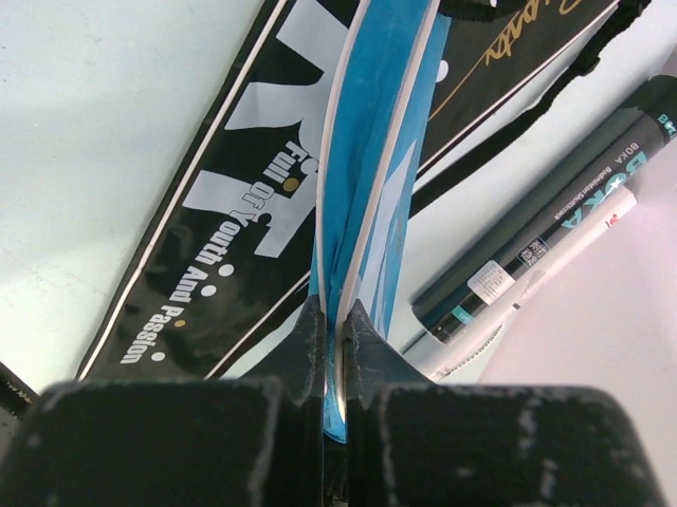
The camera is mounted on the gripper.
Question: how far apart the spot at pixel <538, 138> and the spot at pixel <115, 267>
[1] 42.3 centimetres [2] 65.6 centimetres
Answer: 1

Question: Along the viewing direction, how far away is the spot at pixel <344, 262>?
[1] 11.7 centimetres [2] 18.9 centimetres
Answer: 1

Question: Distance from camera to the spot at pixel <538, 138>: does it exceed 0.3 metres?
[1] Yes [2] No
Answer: 1

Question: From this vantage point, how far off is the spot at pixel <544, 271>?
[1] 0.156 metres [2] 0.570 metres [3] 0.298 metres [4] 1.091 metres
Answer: 2

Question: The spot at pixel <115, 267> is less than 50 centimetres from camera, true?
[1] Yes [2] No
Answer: 1

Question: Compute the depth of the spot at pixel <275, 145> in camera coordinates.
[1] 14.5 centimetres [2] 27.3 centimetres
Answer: 2

